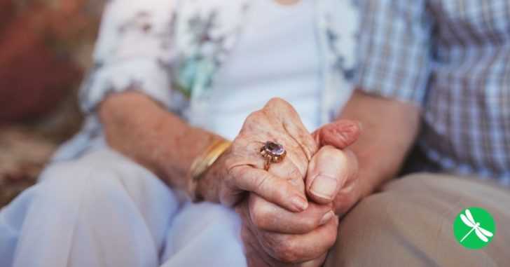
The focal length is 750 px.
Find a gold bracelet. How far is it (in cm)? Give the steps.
Location: (204, 165)
Endpoints: (188, 190), (221, 139)
Size in the image = √((221 - 188)² + (190 - 139)²) = 61 px
Physical size ≈ 6.3 cm
Depth = focal length × physical size / size in the image = 750 × 6.3 / 61 = 77.5 cm
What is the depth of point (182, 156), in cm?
80.1
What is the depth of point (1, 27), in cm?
104.9
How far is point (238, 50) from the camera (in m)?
0.886
